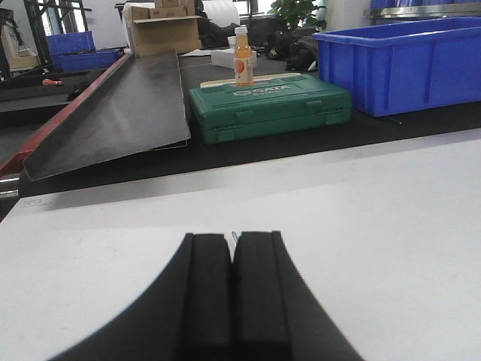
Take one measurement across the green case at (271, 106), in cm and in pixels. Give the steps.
Physical size ≈ 33.6 cm
Edges: (196, 117), (350, 95)
Apparent size = sqrt((350 - 196)^2 + (117 - 95)^2) = 156 px
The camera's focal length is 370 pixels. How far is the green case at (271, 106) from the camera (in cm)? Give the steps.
Distance from the camera = focal length * physical size / apparent size = 370 * 33.6 / 156 = 79.7 cm
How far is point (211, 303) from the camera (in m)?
0.086
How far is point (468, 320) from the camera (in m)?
0.360
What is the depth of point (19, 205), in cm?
68.9
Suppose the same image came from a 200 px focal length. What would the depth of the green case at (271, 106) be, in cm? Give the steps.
Distance from the camera = focal length * physical size / apparent size = 200 * 33.6 / 156 = 43.1 cm
